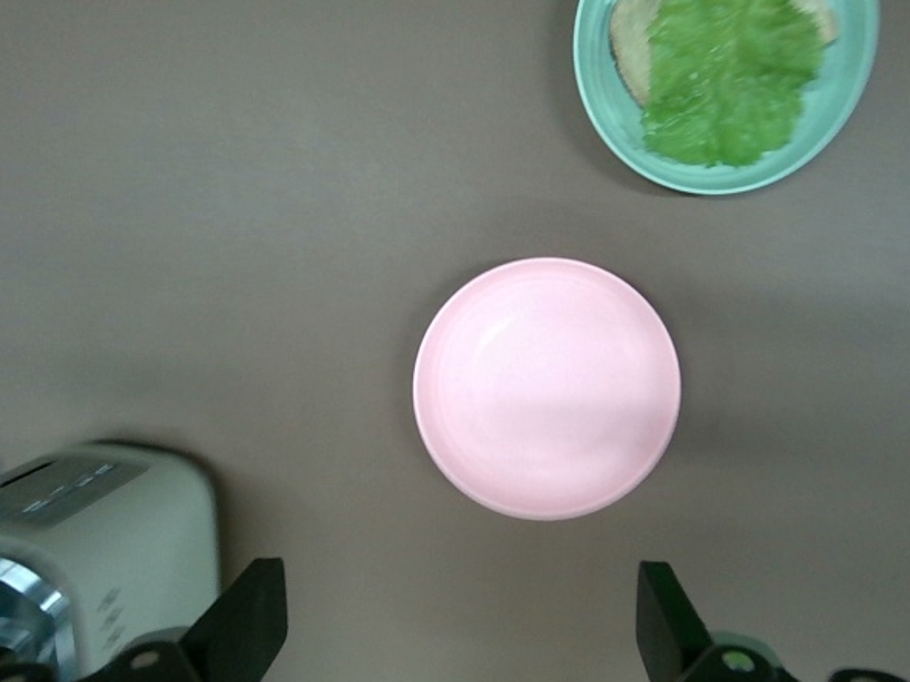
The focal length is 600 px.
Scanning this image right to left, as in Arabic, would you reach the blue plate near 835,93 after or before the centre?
before
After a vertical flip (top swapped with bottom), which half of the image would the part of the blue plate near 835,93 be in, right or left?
right
